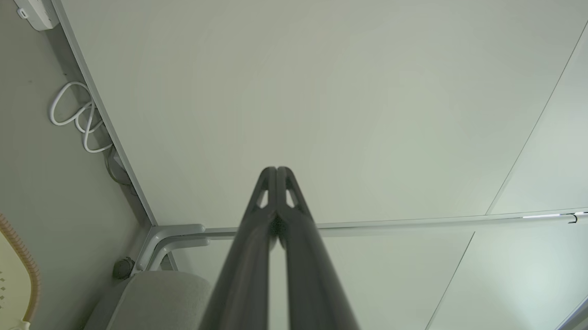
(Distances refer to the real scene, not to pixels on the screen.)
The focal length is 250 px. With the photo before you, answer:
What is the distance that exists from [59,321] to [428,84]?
3.422 feet

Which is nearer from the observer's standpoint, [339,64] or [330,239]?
[339,64]

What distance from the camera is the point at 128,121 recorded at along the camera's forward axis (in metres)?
0.64

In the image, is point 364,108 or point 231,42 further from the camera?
point 364,108

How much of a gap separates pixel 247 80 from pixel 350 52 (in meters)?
0.25

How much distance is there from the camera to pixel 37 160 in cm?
50.2

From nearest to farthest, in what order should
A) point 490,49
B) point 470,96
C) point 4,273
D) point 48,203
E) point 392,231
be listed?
point 4,273 < point 48,203 < point 490,49 < point 470,96 < point 392,231

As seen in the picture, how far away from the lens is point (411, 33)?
22.06 inches

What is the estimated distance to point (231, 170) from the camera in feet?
2.45

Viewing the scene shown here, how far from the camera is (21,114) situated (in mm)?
467

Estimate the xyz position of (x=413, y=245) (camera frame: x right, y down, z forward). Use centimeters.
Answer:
(45.1, 30.7, 98.2)

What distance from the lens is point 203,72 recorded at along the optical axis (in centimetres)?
58.0

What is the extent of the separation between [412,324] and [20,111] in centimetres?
178.7

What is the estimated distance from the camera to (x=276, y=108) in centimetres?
64.4

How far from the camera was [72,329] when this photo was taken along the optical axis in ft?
1.87

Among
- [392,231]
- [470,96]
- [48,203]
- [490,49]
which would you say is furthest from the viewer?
[392,231]

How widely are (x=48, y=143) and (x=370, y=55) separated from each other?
30.14 inches

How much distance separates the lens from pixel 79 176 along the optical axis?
0.62 meters

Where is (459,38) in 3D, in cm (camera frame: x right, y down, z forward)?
(37.8, -29.1, 57.2)

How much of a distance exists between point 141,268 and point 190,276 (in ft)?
0.71

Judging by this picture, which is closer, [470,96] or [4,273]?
[4,273]

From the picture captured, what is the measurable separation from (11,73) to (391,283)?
4.578 feet

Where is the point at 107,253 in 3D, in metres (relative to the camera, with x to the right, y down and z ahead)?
(-0.551, 0.265, 0.716)
